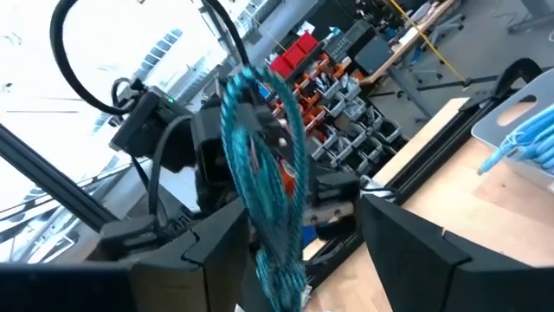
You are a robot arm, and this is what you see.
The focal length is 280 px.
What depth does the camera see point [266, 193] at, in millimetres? about 105 millimetres
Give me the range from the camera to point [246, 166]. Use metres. about 0.101 metres
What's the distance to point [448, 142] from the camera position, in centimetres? about 56.8 centimetres
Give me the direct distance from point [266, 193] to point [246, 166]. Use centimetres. about 1.3 centimetres
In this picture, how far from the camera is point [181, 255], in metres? about 0.060 metres
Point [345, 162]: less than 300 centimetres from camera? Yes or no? yes
